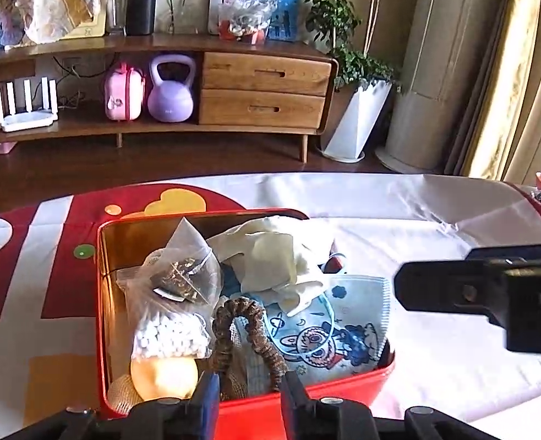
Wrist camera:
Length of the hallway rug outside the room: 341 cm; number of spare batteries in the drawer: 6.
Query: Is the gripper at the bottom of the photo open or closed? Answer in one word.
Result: Open
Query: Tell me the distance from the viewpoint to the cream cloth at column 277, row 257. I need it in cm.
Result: 26.8
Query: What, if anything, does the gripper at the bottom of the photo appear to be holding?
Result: Nothing that can be seen
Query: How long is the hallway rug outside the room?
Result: The hallway rug is 341 cm long.
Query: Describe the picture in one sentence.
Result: A red-rimmed container holding a clear plastic bag, a cream cloth, a brown twisted loop and a blue patterned mask sits on a covered table, with black gripper parts in front and a wooden cabinet and a plant behind.
